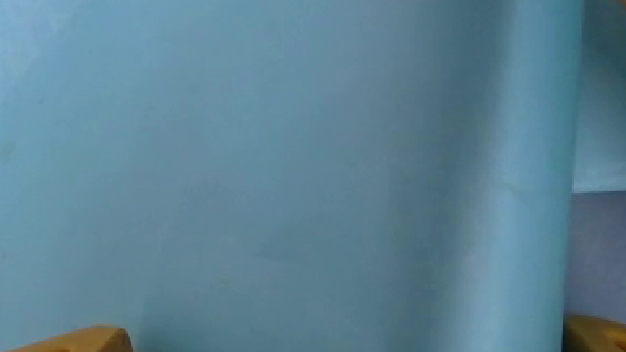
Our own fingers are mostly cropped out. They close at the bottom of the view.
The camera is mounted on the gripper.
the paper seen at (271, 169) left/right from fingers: 0.4 inches to the left
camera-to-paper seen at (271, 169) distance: 3.6 inches
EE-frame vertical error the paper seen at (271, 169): 1.0 inches up
